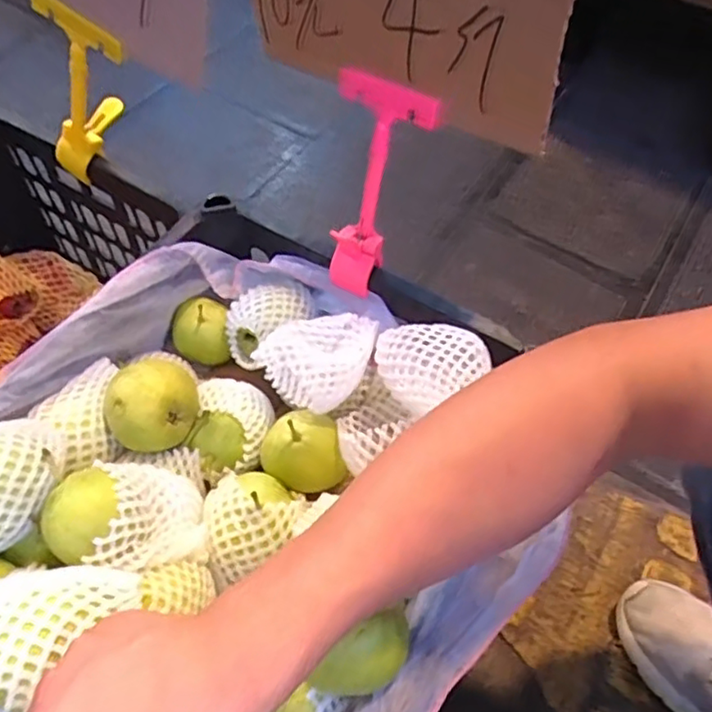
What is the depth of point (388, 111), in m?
0.466
